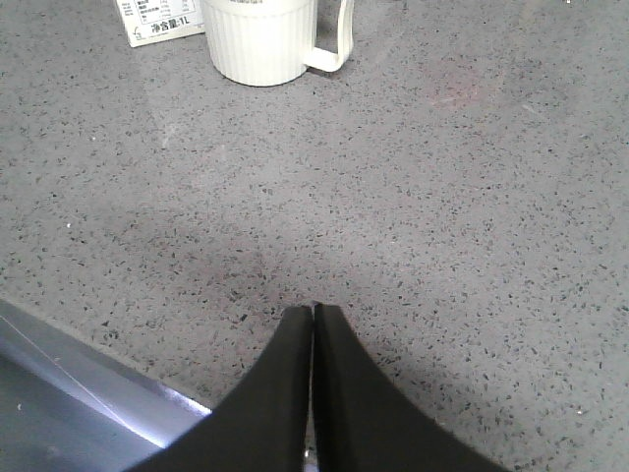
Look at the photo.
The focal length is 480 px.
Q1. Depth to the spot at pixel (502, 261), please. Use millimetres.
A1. about 258 mm

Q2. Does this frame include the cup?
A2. yes

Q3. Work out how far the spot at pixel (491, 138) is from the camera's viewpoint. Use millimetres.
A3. about 317 mm

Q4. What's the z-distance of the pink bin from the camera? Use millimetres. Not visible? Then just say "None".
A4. None

